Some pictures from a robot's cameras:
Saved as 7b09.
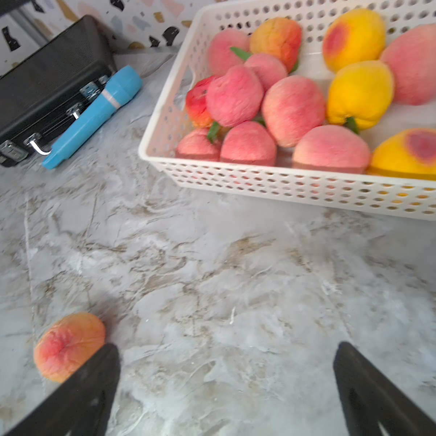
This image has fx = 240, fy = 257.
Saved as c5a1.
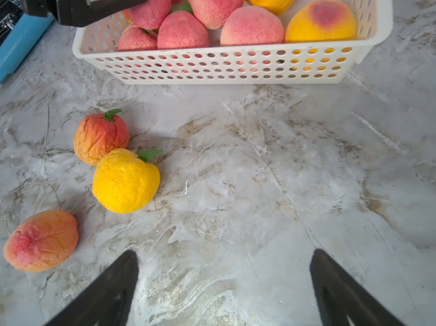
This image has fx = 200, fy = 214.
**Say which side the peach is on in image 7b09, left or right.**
right

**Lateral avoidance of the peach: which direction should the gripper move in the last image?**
right

